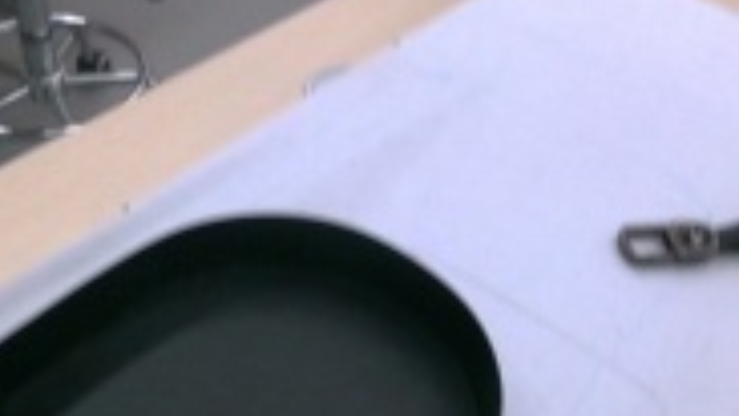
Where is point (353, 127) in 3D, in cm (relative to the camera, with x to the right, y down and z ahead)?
(-0.9, -4.1, 45.6)

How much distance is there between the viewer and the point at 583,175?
0.445m

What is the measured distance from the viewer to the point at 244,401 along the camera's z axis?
31.7 centimetres

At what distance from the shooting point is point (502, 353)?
0.351m

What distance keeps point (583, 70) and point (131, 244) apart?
0.285 metres

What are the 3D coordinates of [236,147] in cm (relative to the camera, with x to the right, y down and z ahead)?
(-6.7, -3.0, 43.3)

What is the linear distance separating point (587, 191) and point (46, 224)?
0.259 m

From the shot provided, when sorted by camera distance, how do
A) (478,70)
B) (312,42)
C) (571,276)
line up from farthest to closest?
(312,42) → (478,70) → (571,276)

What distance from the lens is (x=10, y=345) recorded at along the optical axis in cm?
29.3

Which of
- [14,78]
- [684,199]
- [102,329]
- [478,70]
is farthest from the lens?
[14,78]

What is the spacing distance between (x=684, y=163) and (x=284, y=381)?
0.252 m

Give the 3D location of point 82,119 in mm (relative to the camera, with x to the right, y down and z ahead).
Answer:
(-448, -138, 1342)

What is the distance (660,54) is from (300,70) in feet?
0.713

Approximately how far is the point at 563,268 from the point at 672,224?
5.8 centimetres

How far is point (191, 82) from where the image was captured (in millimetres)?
498

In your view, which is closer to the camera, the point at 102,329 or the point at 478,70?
the point at 102,329

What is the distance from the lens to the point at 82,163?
0.433m

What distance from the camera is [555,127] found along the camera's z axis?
0.475 meters

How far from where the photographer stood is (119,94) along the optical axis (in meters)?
1.420

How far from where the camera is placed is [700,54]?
550 mm

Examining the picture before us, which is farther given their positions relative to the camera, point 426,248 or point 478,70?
point 478,70

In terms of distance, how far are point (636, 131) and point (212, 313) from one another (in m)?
0.258

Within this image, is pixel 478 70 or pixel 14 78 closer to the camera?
pixel 478 70
